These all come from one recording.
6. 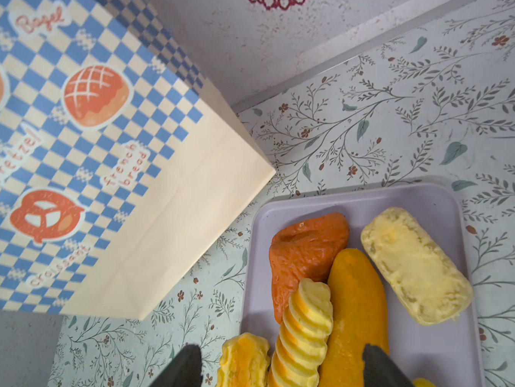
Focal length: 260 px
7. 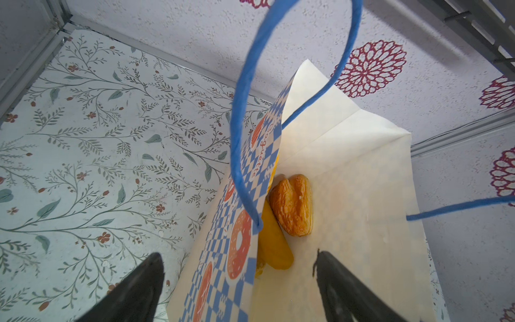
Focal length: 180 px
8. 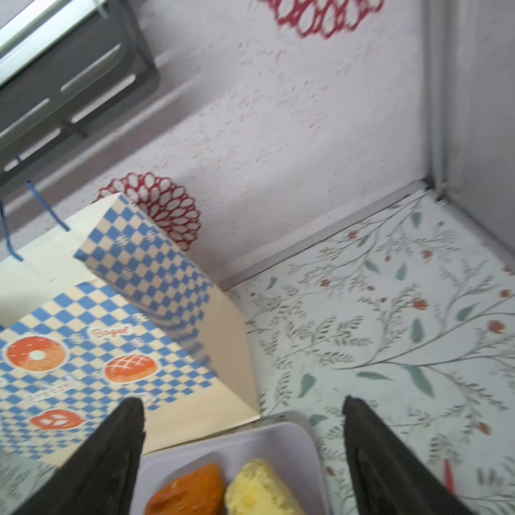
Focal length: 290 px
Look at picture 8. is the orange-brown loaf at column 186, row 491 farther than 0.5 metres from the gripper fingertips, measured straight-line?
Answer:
Nope
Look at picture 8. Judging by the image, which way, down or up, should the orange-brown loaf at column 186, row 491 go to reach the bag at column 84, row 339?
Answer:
Up
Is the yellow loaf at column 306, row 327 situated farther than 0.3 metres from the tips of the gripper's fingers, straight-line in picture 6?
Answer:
Nope
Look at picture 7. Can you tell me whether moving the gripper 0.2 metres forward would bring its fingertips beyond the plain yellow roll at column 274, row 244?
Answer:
Yep
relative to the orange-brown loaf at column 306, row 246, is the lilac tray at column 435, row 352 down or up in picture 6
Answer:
Down
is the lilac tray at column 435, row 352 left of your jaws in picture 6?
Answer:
Nope
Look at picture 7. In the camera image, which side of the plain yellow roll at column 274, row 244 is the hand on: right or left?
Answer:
Left
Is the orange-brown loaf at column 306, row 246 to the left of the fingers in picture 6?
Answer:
Nope
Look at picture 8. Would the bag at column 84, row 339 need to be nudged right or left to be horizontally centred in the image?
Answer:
Right
